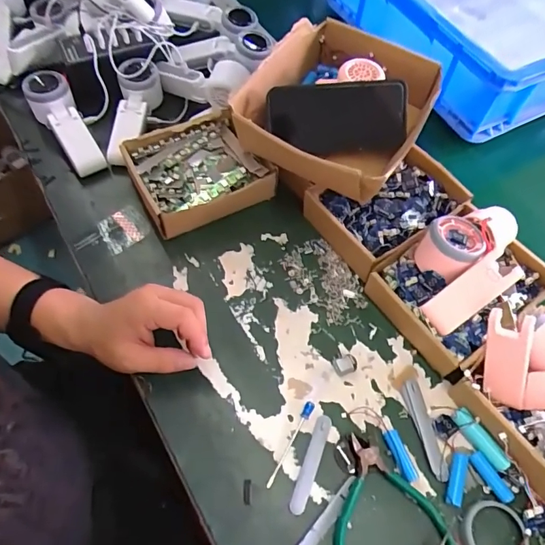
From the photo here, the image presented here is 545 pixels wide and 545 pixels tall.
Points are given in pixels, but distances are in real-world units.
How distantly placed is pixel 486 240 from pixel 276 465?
0.32 metres

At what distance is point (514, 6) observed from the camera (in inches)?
31.69

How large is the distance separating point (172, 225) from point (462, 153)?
1.492ft

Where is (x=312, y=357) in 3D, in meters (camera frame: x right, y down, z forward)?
(0.044, 0.095, 0.498)

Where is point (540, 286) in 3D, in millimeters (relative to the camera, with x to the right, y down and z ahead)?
(306, 16, 508)

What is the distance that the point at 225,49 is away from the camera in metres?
0.69

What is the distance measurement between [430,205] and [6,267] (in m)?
0.50

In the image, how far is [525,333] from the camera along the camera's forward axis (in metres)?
0.42

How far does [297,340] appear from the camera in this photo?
50.7 centimetres

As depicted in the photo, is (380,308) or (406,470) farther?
(380,308)

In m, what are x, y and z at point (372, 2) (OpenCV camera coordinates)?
(0.164, -0.443, 0.732)

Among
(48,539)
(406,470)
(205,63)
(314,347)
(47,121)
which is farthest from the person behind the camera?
(205,63)

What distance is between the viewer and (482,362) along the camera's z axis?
45.5 cm

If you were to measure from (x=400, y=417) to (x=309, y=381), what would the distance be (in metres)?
0.10

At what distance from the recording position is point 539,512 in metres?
0.42

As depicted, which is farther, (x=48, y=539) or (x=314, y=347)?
(x=314, y=347)

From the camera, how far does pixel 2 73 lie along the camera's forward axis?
0.67 m

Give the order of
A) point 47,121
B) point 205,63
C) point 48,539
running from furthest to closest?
point 205,63, point 47,121, point 48,539

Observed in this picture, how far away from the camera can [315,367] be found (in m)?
0.49

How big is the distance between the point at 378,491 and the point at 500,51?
83.8 cm

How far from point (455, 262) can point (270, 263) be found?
0.699 feet

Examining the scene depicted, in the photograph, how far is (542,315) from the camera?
0.47m

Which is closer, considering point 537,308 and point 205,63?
point 537,308
